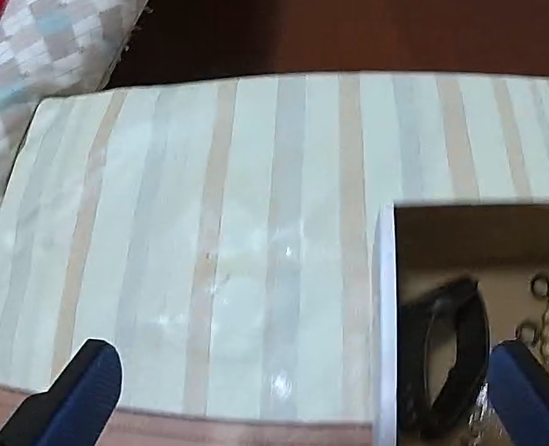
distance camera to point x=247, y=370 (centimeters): 23
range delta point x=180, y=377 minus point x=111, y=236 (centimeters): -4
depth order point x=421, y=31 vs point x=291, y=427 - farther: point x=421, y=31
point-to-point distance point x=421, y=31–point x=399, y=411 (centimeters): 90
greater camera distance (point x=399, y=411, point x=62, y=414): point x=399, y=411
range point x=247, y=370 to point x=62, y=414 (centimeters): 16
